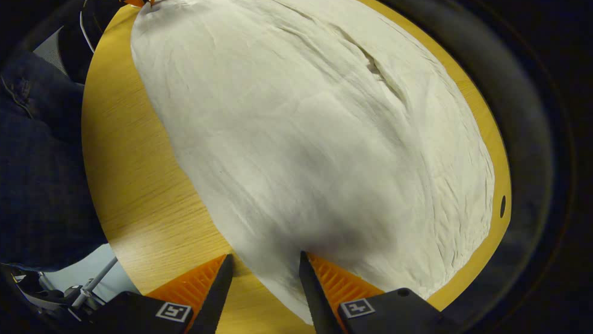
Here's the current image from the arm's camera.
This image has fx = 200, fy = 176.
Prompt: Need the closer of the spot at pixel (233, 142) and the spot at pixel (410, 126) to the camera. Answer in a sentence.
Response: Pretty sure it's the spot at pixel (233, 142).

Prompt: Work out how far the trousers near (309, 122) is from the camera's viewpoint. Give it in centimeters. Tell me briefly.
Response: Roughly 14.6 cm.

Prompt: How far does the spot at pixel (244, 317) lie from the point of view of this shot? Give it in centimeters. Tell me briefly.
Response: Approximately 12.4 cm.

